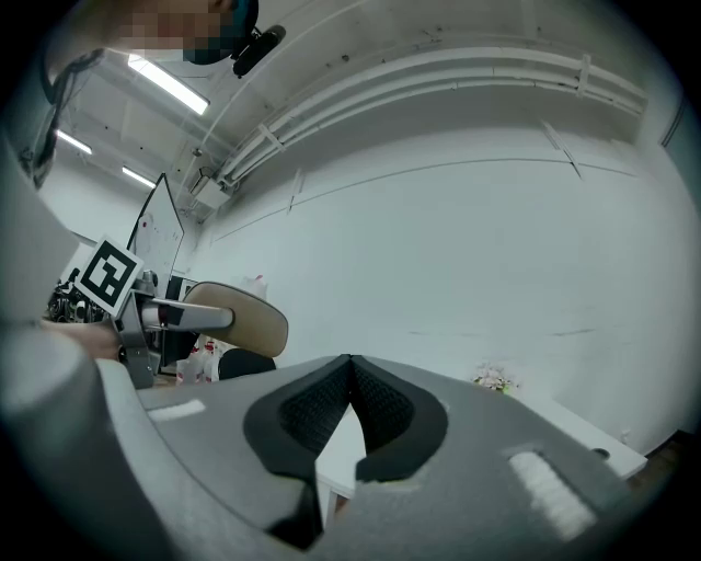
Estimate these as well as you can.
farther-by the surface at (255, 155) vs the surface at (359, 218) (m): 0.404
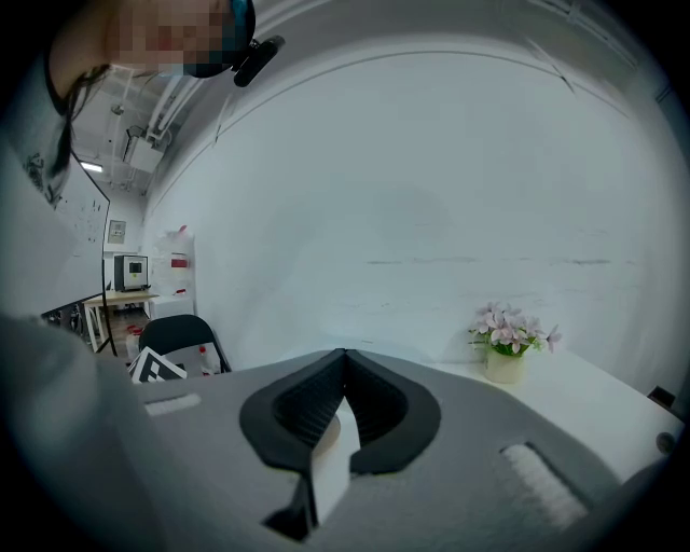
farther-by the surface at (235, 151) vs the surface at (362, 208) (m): 0.234
